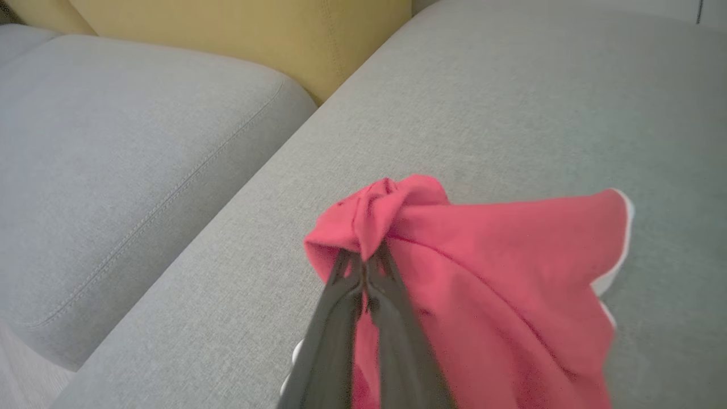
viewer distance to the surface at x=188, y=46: 66.8 centimeters
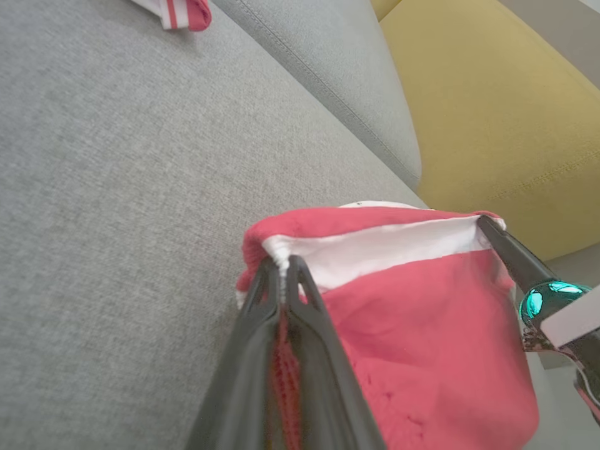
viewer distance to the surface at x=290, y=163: 20.4 centimeters
